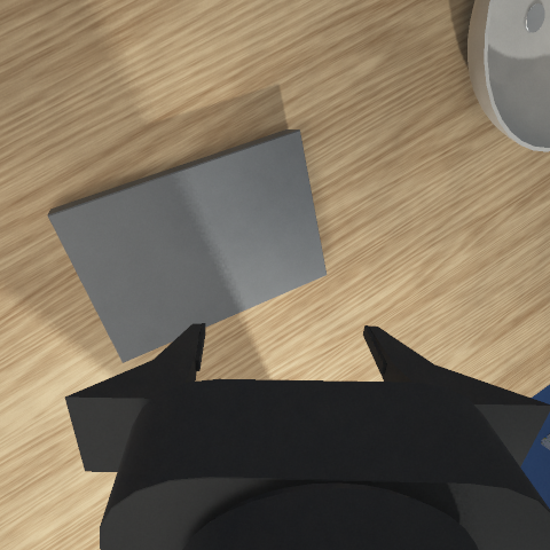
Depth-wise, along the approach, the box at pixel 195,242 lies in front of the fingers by 10.9 centimeters.
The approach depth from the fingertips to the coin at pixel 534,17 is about 24.1 centimeters.
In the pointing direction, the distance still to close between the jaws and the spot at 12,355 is 7.7 centimeters.
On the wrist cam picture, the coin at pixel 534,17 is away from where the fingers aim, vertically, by 13.6 centimeters up.
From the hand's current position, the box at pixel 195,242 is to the left.
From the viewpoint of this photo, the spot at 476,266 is 39.4 centimeters away.
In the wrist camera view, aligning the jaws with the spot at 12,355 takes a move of 17.9 centimeters left and 8.0 centimeters down.
